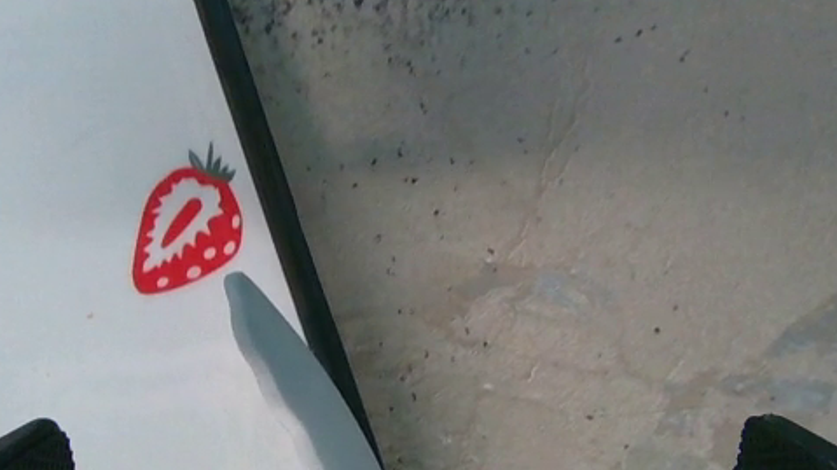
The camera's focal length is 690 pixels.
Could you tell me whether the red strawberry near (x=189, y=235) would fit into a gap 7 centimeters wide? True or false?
True.
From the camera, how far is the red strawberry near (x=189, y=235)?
19.5 centimeters.
